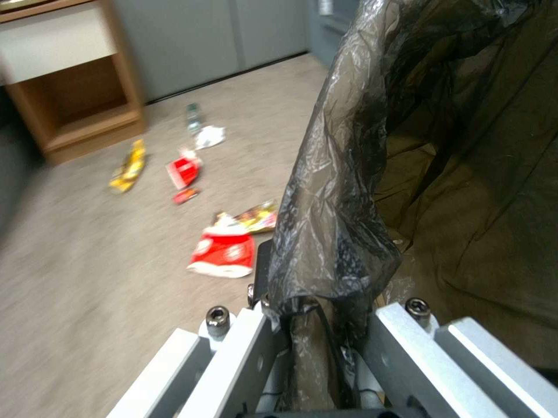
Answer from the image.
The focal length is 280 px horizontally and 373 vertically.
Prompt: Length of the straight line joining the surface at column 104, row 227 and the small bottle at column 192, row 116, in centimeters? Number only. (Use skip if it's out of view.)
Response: 51.2

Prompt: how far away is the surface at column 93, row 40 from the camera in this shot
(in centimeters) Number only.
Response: 104.7

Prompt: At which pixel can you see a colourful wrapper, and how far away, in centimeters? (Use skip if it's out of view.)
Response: column 258, row 217, 77.3 cm

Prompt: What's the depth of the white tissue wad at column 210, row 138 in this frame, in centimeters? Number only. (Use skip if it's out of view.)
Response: 105.8

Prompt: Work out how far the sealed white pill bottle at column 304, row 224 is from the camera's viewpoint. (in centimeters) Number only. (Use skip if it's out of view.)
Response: skip

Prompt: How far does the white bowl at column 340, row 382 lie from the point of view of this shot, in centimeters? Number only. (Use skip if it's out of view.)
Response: skip

